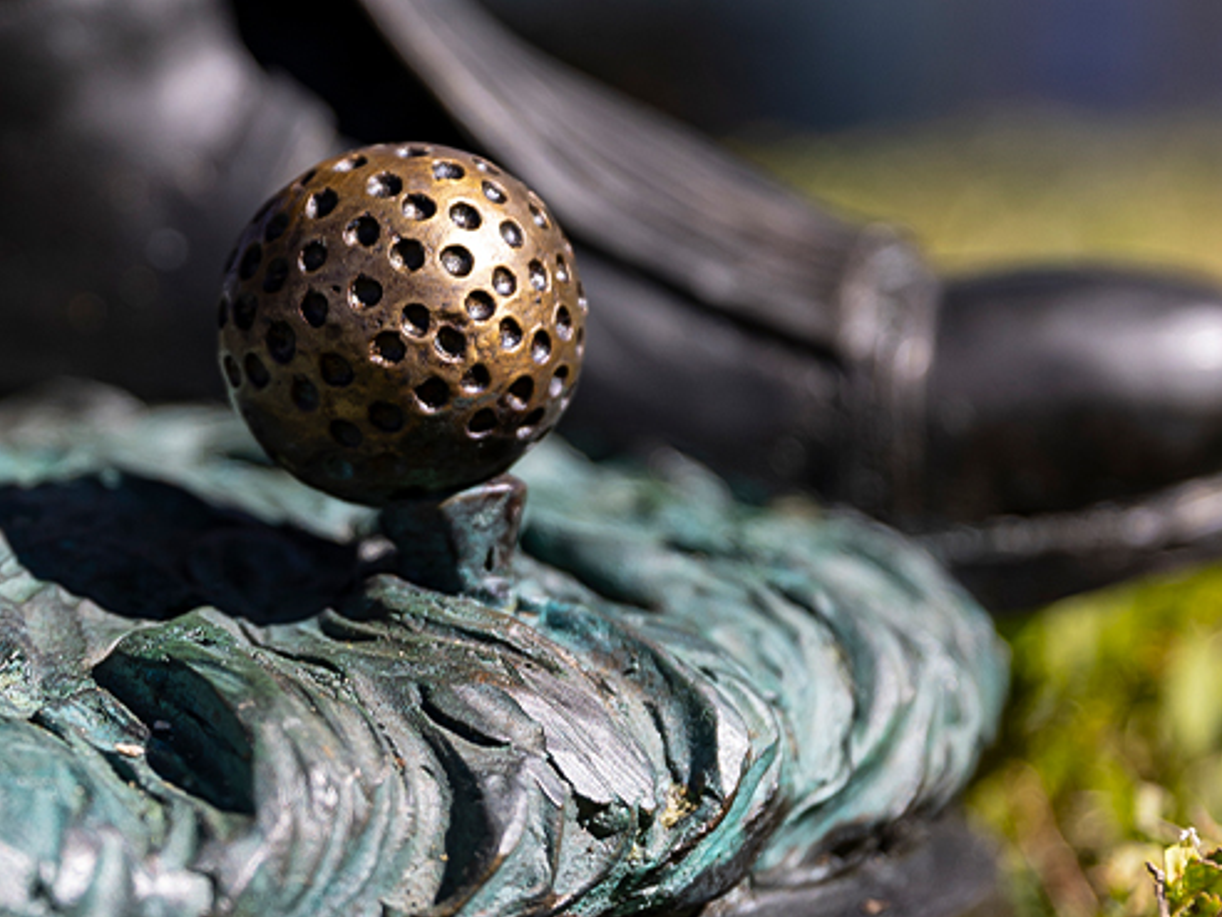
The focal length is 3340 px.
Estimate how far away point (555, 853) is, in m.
0.380
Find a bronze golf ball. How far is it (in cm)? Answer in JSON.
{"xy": [401, 324], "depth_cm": 38.6}
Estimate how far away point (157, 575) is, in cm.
42.2
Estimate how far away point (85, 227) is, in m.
0.520
